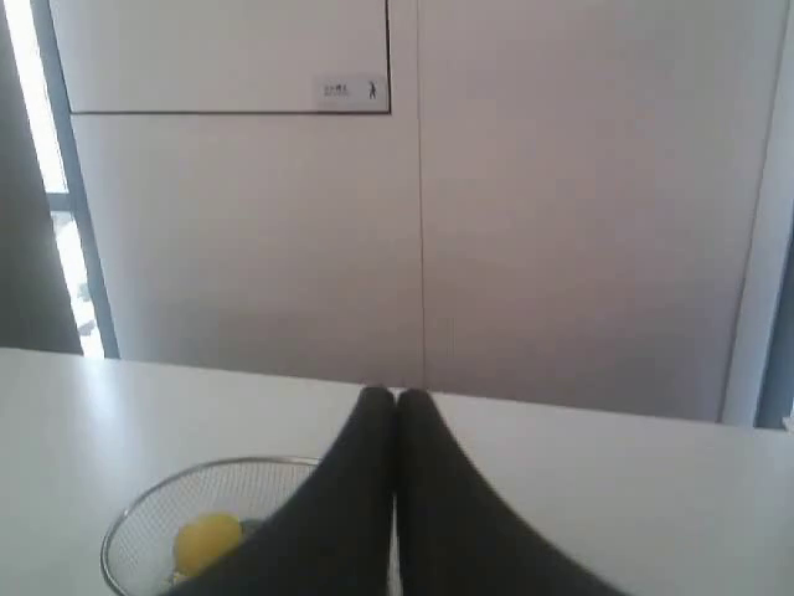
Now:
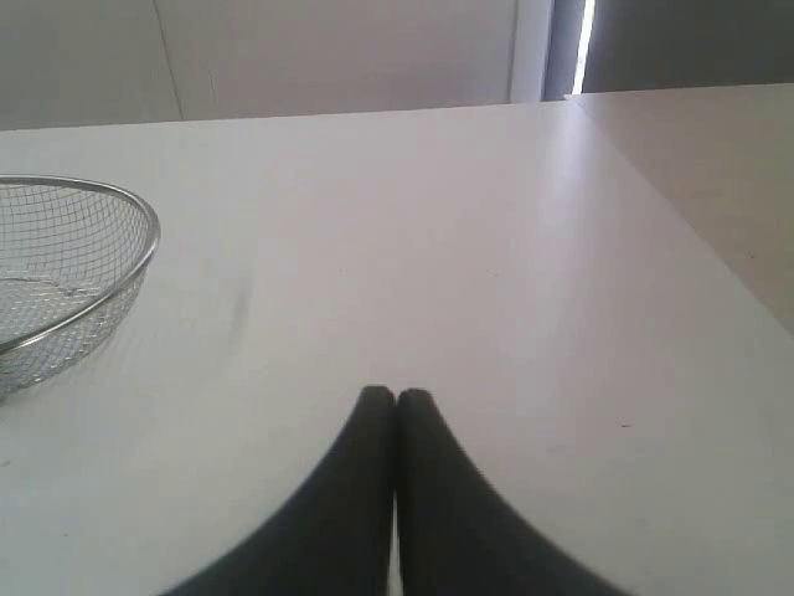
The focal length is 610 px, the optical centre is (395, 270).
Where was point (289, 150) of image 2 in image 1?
[535, 438]
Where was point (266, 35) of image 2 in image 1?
[516, 296]
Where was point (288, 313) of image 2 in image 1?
out of view
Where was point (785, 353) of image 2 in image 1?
out of view
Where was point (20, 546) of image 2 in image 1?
out of view
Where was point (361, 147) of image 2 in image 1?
[597, 445]
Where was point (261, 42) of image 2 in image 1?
[511, 302]
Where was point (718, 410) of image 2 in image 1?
out of view
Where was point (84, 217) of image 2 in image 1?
hidden
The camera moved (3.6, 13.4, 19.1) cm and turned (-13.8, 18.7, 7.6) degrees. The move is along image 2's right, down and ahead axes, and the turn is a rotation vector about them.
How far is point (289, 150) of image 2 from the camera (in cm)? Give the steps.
In image 1: (535, 438)
Lens distortion: small
Corrected for the turn = (535, 438) rotated by (13.8, -18.7, -7.6) degrees = (342, 278)
Shift in y = 278 − 150 = 128 px
Pixels from centre = 278 − 270 = 8 px
Depth = (focal length × move down − pixels from centre × move ahead) ÷ shift = (610 × 13.4 − 8 × 19.1) ÷ 128 = (8174 − 152.8) ÷ 128 = 8021.2 ÷ 128 = 62.7 cm
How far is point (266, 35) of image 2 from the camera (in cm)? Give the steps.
In image 1: (516, 296)
Lens distortion: small
Corrected for the turn = (516, 296) rotated by (13.8, -18.7, -7.6) degrees = (307, 144)
Shift in y = 144 − 35 = 109 px
Pixels from centre = 144 − 270 = -126 px
Depth = (focal length × move down − pixels from centre × move ahead) ÷ shift = (610 × 13.4 − (-126) × 19.1) ÷ 109 = (8174 − (-2406.6)) ÷ 109 = 10580.6 ÷ 109 = 97.1 cm
